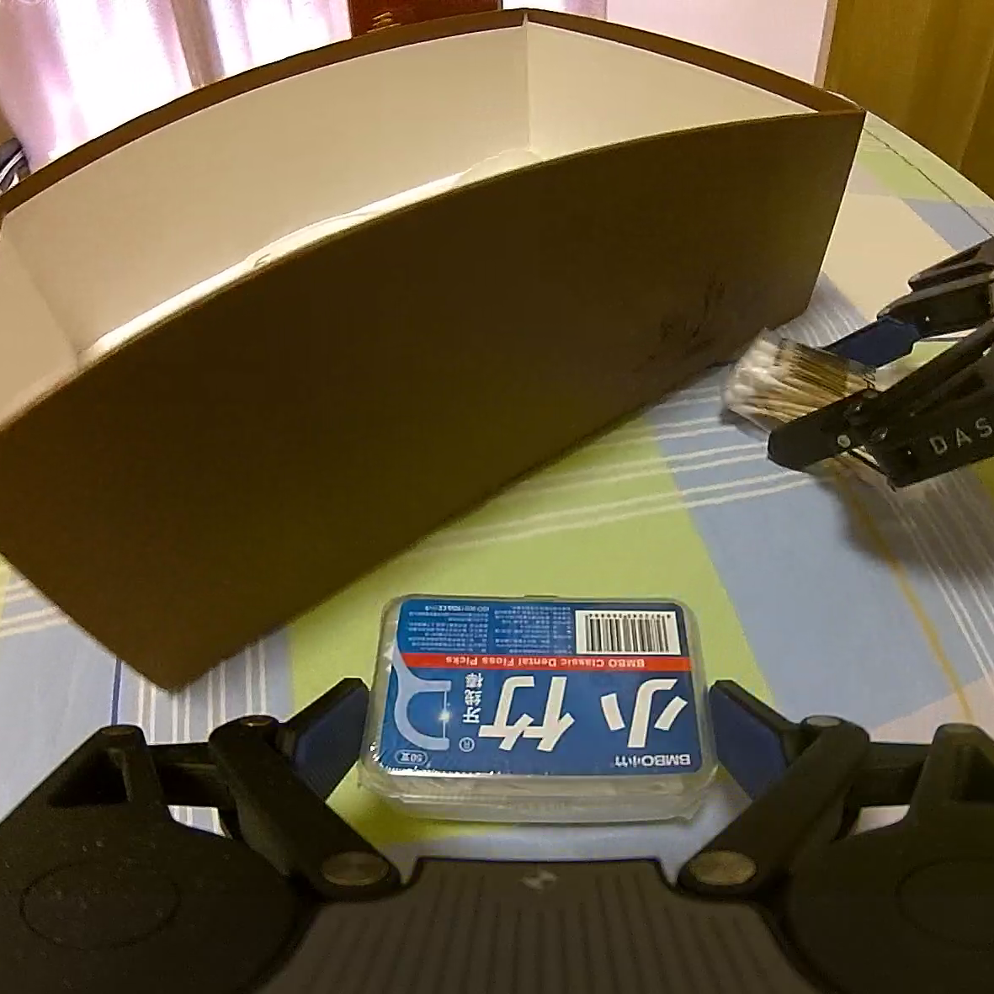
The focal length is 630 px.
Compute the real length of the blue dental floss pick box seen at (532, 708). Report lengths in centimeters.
7.9 centimeters
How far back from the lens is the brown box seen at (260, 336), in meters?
0.124 meters
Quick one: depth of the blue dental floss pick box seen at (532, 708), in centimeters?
14.0 centimeters
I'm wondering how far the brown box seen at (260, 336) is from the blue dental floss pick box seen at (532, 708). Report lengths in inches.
4.1 inches
